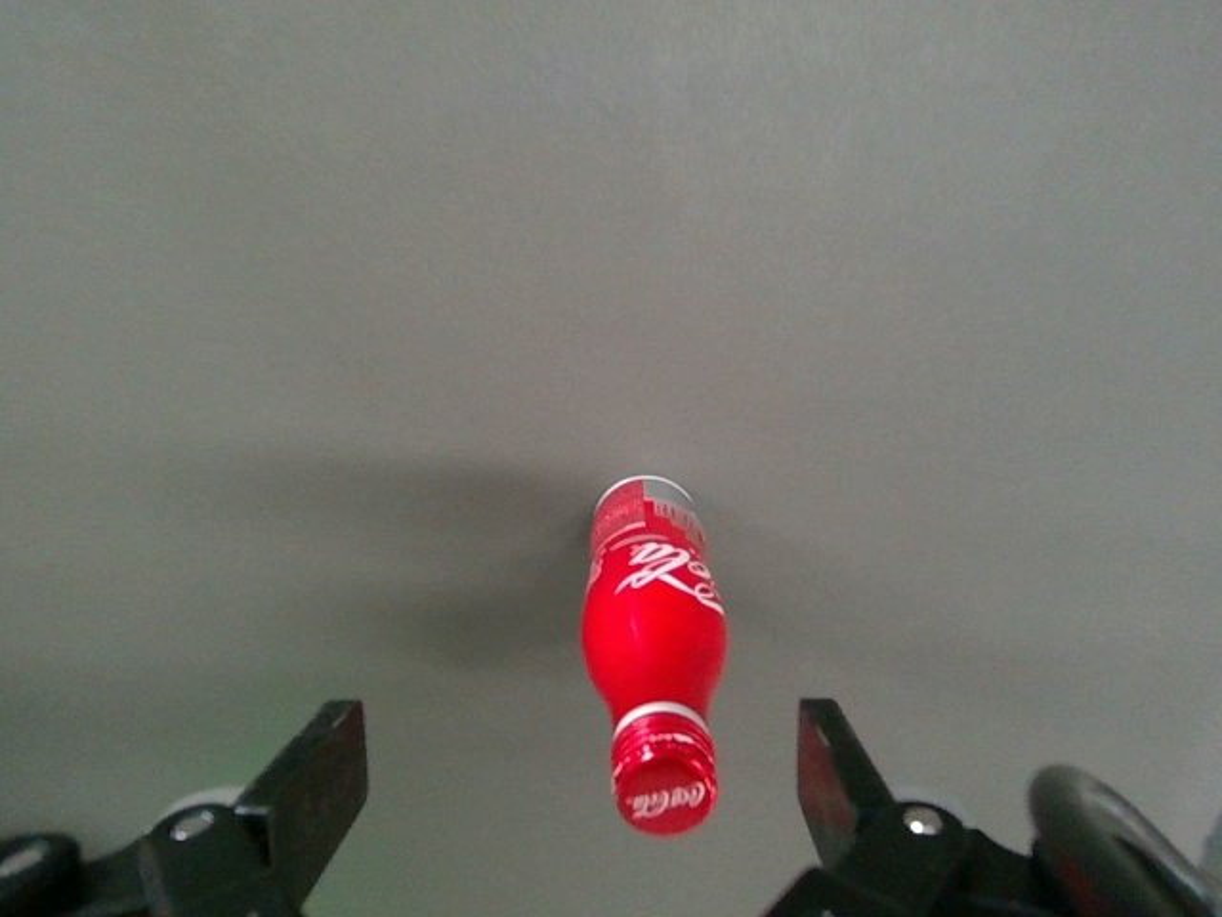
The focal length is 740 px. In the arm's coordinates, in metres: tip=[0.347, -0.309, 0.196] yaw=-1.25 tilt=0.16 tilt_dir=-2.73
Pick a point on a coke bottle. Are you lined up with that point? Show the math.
Coke bottle: at (655, 619)
Where the gripper would land: (593, 451)
Offset right in the image ≈ 0.021 m
Offset up in the image ≈ -0.015 m
Image right, in the arm's axes = (cos(yaw), sin(yaw)) = (cos(-1.25), sin(-1.25)) = (0.315, -0.949)
Image up, in the arm's axes = (-sin(yaw), cos(yaw)) = (0.949, 0.315)
Move = offset right * image right + offset up * image up = 0.021 * (0.315, -0.949) + (-0.015) * (0.949, 0.315) = (-0.008, -0.025) m
Target = tip + move = (0.347, -0.309) + (-0.008, -0.025) = (0.339, -0.334) m
Distance to move = sqrt((-0.008)^2 + (-0.025)^2) = 0.026 m
Lined up (within 0.02 m)? 0.026 >= 0.02, so no
